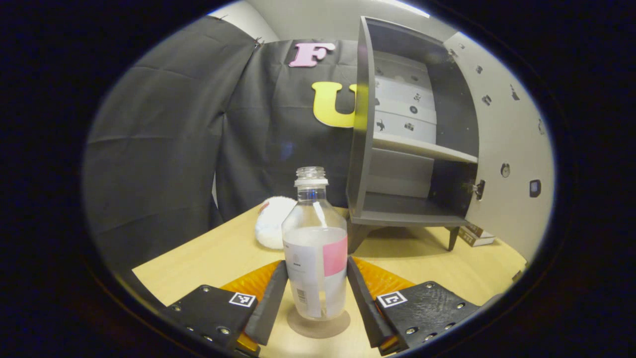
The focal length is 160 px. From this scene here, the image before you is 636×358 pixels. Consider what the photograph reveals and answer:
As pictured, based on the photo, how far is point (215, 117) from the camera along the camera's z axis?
2.445ft

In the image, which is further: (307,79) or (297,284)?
(307,79)

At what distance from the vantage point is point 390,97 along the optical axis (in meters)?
0.548

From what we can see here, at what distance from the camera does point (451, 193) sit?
1.331ft

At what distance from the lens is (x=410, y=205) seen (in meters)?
0.457

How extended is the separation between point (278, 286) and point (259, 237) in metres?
0.321

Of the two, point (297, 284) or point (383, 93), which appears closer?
point (297, 284)

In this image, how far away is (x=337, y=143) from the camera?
0.783m

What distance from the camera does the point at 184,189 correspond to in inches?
24.56

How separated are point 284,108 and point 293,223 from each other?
86.2 centimetres

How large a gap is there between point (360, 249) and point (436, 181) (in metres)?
0.436

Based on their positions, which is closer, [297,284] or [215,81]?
[297,284]

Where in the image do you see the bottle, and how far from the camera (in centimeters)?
(314, 259), 10.7 centimeters

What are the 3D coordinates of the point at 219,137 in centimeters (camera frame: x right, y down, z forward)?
(-59.3, -30.7, 81.7)

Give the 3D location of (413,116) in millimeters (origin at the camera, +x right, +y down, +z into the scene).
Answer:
(424, -322, 543)

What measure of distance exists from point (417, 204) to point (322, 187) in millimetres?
489

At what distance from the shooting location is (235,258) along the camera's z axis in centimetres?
32.5

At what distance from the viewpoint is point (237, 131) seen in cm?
82.8

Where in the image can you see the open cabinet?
(397, 149)

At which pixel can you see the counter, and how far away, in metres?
(208, 259), 0.288 metres
